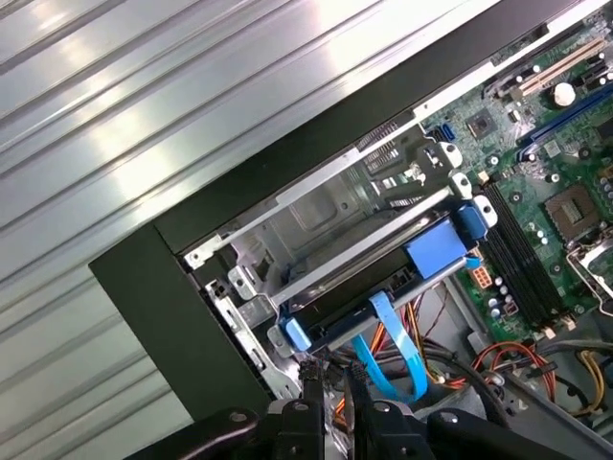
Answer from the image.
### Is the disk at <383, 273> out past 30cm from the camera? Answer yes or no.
no

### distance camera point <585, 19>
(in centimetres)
32.6cm

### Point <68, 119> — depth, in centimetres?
33.4cm

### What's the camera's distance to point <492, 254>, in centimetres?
33.2cm

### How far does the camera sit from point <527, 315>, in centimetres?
33.7cm

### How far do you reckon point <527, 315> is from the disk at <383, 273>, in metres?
0.218m

